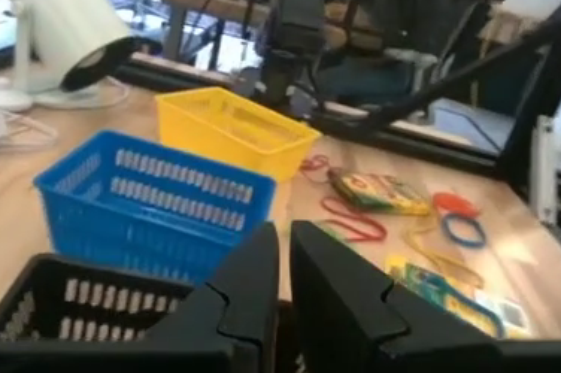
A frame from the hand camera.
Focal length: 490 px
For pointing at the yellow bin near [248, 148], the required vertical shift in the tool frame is down.
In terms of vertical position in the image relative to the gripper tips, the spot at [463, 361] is further down.
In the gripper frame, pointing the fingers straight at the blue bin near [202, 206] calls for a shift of 0.05 m left and 0.12 m down.
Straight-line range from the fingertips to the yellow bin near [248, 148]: 0.34 m.
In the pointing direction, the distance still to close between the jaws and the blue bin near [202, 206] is 0.27 m.
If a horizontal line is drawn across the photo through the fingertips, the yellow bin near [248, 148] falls above it.
